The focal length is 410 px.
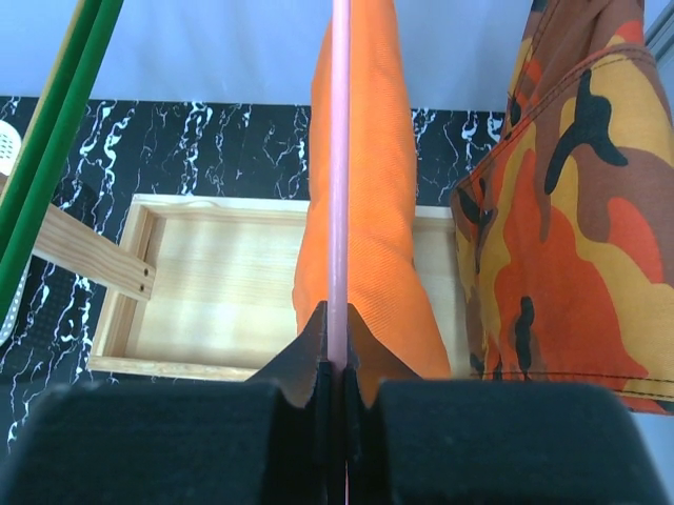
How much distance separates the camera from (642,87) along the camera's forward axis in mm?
217

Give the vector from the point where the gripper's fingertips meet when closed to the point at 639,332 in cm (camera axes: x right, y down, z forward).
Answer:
(13.9, 1.6, 3.8)

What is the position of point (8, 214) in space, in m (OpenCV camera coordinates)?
(-0.170, -0.022, 0.209)

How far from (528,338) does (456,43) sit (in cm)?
41.6

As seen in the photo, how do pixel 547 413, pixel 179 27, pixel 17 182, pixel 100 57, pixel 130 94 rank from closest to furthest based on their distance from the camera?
pixel 547 413, pixel 17 182, pixel 100 57, pixel 179 27, pixel 130 94

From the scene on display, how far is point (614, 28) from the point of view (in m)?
0.236

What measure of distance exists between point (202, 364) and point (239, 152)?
32.3cm

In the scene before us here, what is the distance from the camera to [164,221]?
59.6cm

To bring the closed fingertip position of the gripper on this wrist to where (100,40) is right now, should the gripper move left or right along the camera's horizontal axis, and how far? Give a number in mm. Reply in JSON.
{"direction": "left", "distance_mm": 137}

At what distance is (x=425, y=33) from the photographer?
51.3 centimetres

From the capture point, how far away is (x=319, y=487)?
0.227ft

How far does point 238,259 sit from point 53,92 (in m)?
0.367

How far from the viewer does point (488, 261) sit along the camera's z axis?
33.9 centimetres

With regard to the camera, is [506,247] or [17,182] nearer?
[17,182]

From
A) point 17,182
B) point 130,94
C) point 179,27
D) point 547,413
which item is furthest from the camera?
point 130,94

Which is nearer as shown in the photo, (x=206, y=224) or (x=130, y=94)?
(x=206, y=224)

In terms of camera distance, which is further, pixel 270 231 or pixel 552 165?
pixel 270 231

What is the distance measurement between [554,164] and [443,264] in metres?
0.310

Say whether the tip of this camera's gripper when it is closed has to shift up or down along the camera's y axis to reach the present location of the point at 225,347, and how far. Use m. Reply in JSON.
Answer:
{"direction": "down", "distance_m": 0.099}

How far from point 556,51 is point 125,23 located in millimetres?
531

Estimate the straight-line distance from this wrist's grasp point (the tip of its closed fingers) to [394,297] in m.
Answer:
0.033

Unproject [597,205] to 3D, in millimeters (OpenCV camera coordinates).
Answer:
(136, -27, 216)

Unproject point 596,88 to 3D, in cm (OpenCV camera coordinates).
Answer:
(14.5, -9.5, 23.1)

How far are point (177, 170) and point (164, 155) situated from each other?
0.038 metres

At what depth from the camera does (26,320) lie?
0.570m

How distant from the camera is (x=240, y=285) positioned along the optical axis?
56.2cm

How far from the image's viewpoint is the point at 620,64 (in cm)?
22.6
